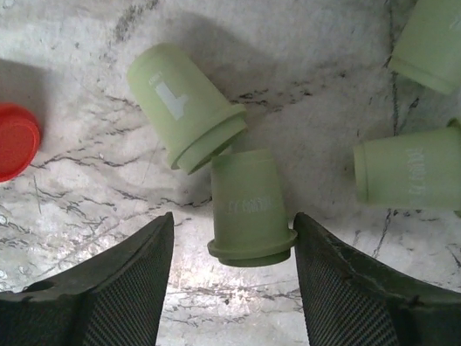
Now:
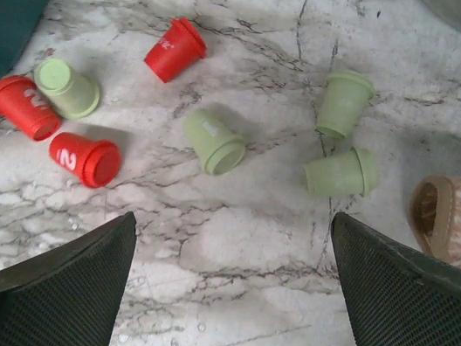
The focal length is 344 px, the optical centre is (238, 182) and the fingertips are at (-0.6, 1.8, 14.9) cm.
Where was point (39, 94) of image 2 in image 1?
out of view
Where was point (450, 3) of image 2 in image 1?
out of view
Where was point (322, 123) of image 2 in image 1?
[403, 68]
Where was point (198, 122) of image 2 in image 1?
[149, 83]
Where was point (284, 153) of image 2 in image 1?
[319, 111]
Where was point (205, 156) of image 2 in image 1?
[170, 146]
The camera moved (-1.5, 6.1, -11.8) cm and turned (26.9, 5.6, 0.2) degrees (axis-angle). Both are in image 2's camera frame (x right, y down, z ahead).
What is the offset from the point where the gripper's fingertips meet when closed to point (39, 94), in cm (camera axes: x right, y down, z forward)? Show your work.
Match in image 1: out of view, so can't triangulate
Depth ≈ 25.6 cm
Right of the camera ≈ -15.0 cm
Down from the camera ≈ -6.6 cm
From the fingertips = (right, down, depth) - fingertips = (-15.0, -6.6, 25.6) - (-0.6, 1.8, 14.9) = (-14.4, -8.4, 10.7) cm
Is that point where the fingertips would close? no
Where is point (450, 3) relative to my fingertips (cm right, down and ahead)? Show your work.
Match in image 1: out of view, so can't triangulate
Depth ≈ 25.0 cm
Right of the camera ≈ 15.7 cm
Down from the camera ≈ -13.2 cm
From the fingertips = (right, down, depth) - fingertips = (15.7, -13.2, 25.0) - (-0.6, 1.8, 14.9) = (16.3, -15.0, 10.1) cm
Is that point where the fingertips would close? no
